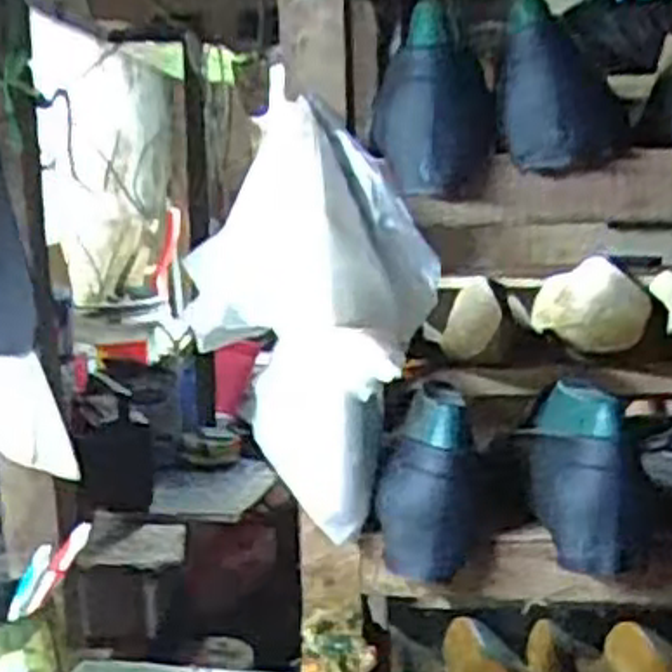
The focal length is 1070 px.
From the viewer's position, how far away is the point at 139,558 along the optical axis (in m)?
1.08

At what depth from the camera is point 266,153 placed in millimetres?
694

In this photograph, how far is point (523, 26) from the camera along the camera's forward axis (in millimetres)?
674

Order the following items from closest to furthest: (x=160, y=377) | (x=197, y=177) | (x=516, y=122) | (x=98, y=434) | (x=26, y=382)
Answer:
1. (x=516, y=122)
2. (x=26, y=382)
3. (x=98, y=434)
4. (x=160, y=377)
5. (x=197, y=177)

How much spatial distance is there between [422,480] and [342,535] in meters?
0.07

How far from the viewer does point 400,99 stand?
0.68 m

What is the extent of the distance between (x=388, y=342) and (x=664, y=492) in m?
0.23

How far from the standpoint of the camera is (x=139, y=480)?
4.008 feet

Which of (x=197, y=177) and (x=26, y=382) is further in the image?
(x=197, y=177)

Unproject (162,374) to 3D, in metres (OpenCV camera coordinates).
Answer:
(-0.228, 0.050, 1.398)

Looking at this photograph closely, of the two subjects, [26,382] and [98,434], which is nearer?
[26,382]

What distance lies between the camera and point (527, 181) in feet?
2.22

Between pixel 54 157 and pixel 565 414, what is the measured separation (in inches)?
44.74

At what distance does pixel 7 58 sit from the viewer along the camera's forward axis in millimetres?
833

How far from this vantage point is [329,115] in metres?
0.68

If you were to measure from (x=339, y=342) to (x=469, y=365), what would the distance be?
420mm

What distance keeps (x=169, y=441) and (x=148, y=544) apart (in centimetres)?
29.1

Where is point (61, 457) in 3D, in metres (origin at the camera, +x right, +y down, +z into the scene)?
(-0.235, 0.104, 0.902)

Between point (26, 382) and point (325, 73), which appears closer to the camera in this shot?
point (325, 73)

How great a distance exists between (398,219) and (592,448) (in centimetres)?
18.8

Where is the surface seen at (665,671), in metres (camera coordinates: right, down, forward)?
(0.388, 0.393, 1.241)

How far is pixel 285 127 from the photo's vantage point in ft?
2.24

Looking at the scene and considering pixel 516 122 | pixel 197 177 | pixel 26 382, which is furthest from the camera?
pixel 197 177
